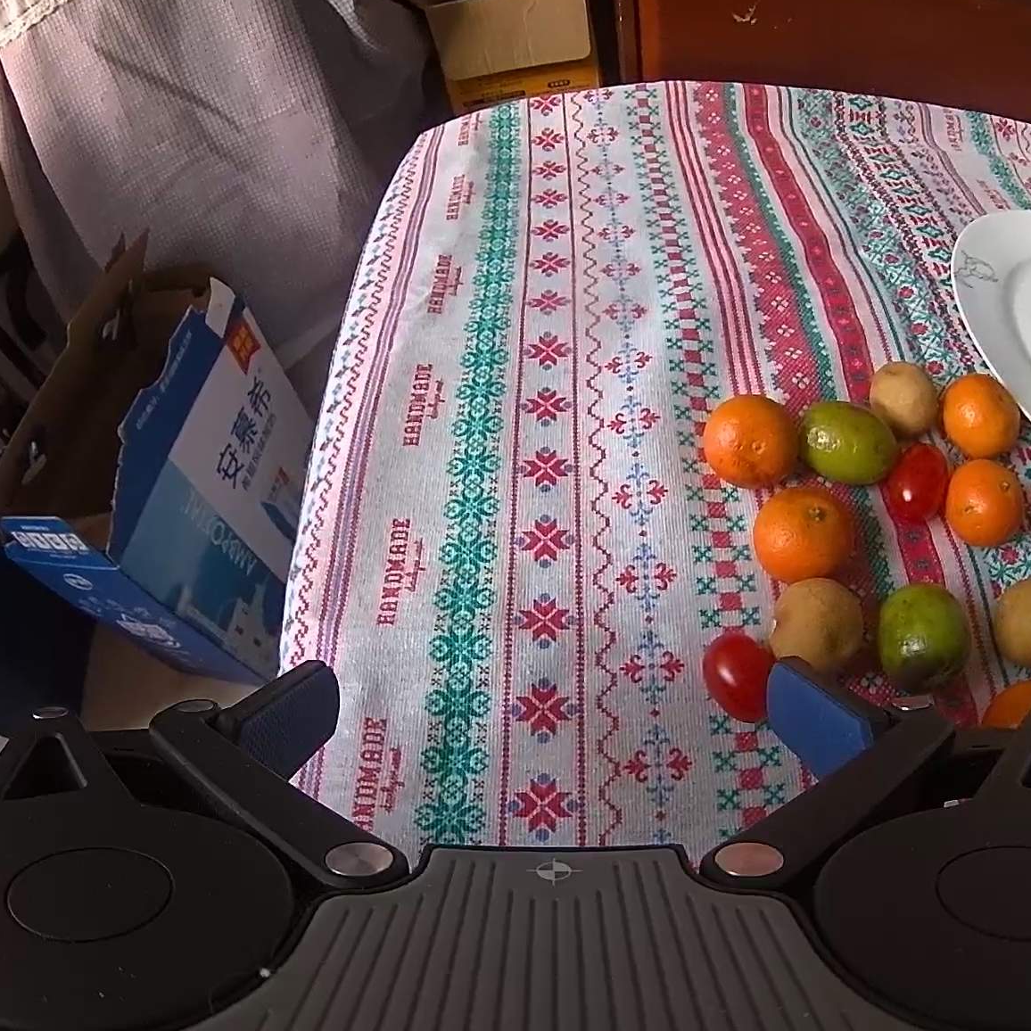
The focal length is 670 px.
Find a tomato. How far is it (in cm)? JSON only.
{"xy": [736, 675], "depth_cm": 17.4}
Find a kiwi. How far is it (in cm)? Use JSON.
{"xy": [819, 623], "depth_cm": 17.0}
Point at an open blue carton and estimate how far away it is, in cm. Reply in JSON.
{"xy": [154, 479], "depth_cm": 37.2}
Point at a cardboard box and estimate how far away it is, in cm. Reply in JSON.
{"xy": [520, 42], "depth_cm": 43.1}
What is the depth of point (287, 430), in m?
0.539
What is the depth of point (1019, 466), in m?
0.215
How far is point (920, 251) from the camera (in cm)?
27.6
